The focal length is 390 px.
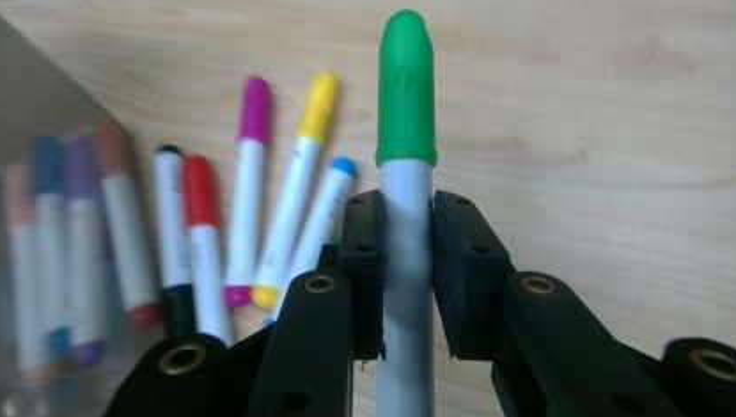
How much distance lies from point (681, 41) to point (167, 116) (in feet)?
1.012

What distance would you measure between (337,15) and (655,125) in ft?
0.653

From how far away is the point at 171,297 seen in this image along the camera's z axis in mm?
191

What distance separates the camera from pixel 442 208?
10.1cm

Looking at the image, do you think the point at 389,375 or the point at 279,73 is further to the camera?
the point at 279,73

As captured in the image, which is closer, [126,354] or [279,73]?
[126,354]

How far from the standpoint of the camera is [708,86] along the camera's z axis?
197mm

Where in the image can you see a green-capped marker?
[405,102]

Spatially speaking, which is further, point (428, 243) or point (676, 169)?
point (676, 169)

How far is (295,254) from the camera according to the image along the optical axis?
0.624 feet

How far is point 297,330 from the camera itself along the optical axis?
0.061 metres

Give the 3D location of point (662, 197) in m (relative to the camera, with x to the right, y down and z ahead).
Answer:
(0.140, -0.005, 0.182)

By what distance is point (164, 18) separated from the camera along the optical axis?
28.8 cm

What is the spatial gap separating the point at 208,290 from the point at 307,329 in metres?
0.148

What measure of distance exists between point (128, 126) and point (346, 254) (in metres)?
0.245

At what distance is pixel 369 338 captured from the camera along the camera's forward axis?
0.080 metres

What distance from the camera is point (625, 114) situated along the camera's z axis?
199 mm

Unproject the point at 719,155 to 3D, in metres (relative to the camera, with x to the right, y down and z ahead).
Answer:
(0.169, -0.026, 0.184)
